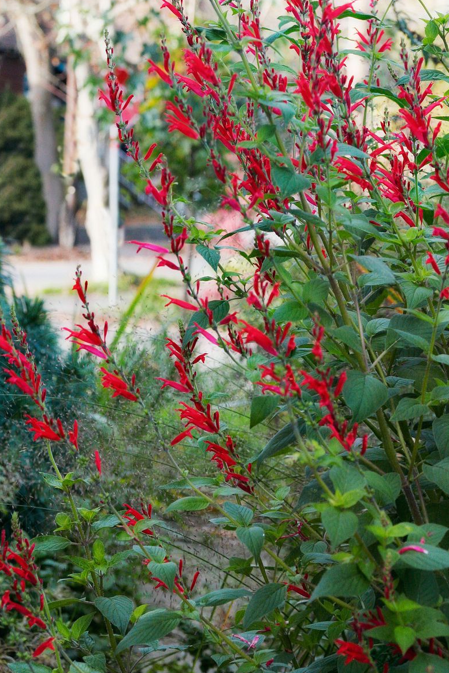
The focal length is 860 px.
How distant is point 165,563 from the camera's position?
138 centimetres

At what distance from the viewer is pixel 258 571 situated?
9.03ft

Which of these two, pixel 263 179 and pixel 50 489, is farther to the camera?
pixel 50 489

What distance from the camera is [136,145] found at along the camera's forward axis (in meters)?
1.36

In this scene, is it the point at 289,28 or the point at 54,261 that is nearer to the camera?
the point at 289,28

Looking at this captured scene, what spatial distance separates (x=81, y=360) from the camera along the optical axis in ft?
10.4

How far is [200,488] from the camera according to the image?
2011mm

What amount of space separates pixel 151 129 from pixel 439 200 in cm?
835

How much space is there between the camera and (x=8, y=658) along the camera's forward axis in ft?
8.74

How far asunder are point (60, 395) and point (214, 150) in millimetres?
1439

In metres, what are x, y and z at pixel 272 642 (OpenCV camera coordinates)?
(0.11, 0.72, 2.03)

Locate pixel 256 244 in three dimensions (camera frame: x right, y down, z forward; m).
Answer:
(0.05, -0.14, 1.27)

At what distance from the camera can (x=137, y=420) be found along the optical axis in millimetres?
2611

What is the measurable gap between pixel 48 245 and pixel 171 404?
20322 mm

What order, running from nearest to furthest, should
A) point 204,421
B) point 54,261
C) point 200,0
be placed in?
point 204,421
point 200,0
point 54,261

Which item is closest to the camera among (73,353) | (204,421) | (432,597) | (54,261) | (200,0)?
(432,597)

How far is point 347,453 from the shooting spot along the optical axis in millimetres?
1145

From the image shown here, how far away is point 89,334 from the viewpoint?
131 centimetres

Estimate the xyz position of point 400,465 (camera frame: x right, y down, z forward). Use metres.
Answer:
(0.30, 0.22, 1.45)

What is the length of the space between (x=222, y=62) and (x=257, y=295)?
54 cm

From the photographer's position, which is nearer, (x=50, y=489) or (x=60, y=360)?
(x=50, y=489)

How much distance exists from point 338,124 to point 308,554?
0.70 meters

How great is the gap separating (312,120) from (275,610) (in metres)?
0.97
